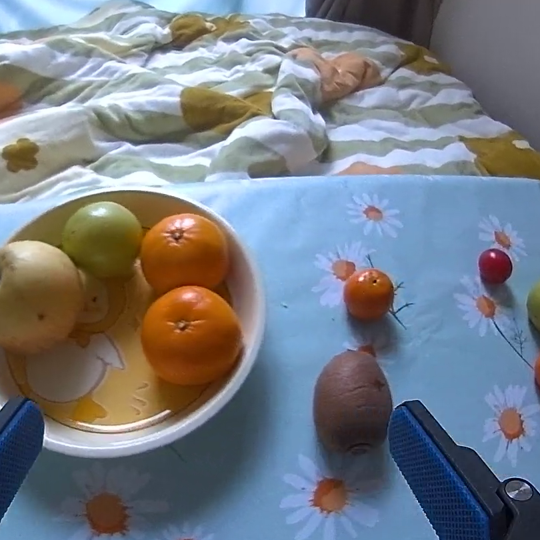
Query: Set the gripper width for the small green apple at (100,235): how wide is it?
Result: 53 millimetres
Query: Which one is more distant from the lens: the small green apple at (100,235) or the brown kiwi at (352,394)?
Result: the small green apple
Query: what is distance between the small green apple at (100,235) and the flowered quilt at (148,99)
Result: 528 millimetres
